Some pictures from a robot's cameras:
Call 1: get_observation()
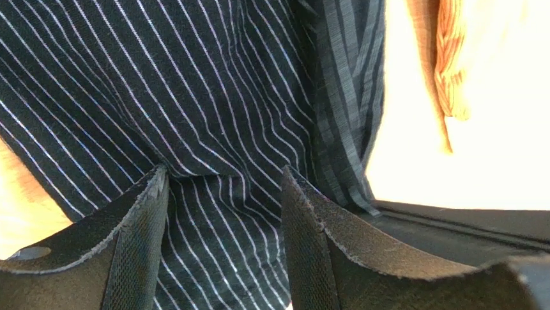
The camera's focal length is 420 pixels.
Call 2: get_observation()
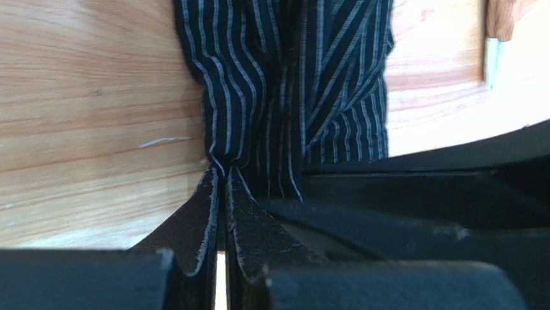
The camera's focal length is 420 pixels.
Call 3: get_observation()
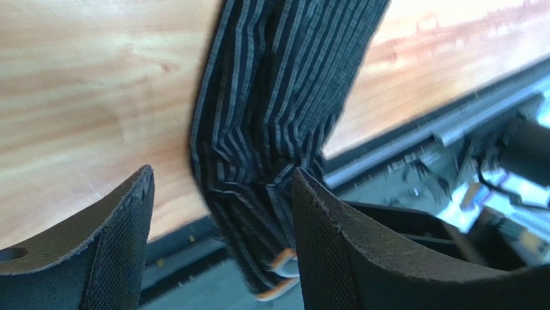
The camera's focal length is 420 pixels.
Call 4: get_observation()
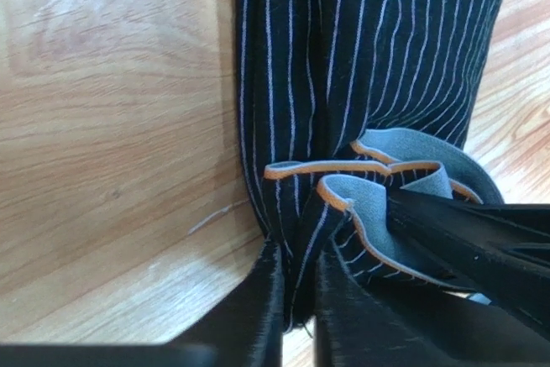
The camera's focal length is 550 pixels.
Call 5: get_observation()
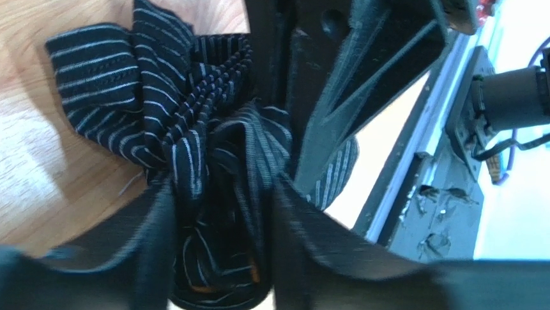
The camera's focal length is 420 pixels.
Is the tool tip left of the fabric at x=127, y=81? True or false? false
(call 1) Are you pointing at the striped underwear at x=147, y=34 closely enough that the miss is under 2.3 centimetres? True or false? false
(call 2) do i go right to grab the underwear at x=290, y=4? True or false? true
